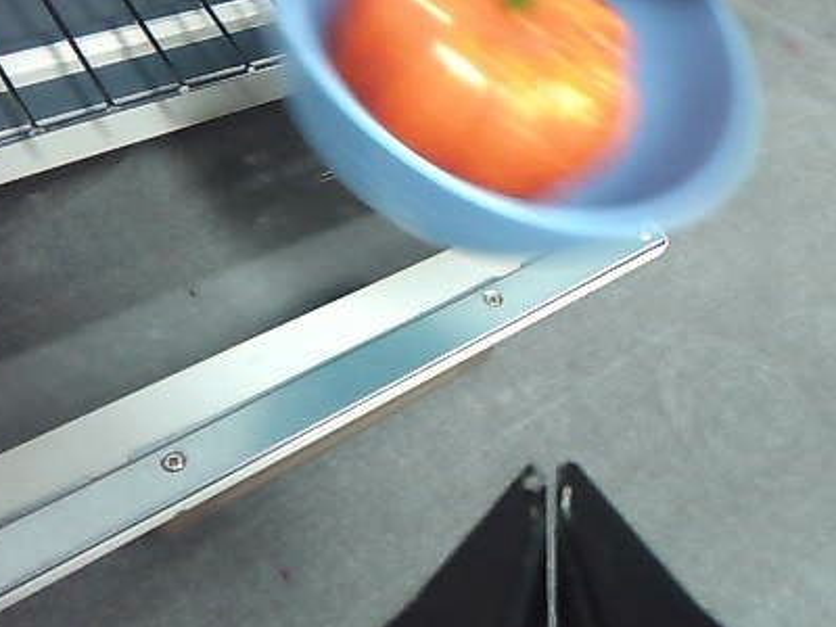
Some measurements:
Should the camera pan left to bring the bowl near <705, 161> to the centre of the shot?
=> no
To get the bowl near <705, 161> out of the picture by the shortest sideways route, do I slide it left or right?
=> right
